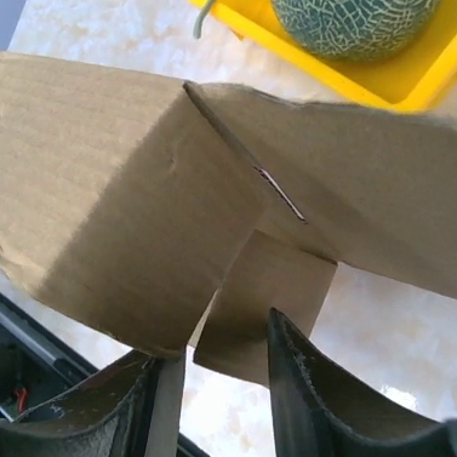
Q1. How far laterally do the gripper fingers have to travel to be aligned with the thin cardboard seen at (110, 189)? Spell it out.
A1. Two centimetres left.

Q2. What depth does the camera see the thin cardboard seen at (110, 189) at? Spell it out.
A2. Nine centimetres.

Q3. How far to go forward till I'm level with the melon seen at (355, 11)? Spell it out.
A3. Twenty-two centimetres.

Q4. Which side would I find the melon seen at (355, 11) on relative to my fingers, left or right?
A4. Right.

